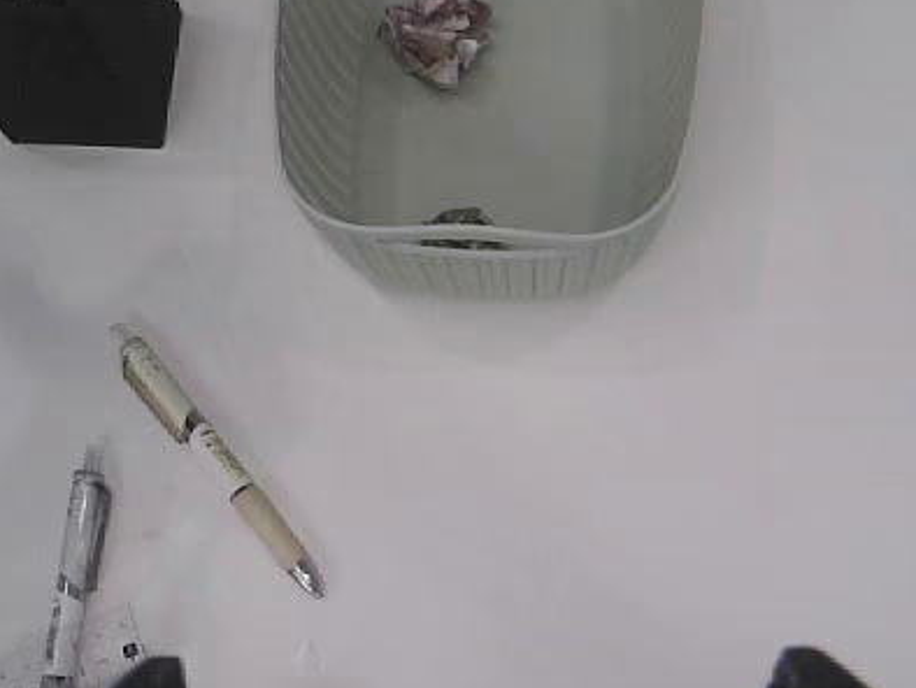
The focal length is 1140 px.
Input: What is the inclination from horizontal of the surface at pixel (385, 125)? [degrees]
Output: Roughly 12°
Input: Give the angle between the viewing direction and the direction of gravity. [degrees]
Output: Roughly 20°
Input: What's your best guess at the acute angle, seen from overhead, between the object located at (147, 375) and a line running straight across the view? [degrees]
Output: Roughly 50°
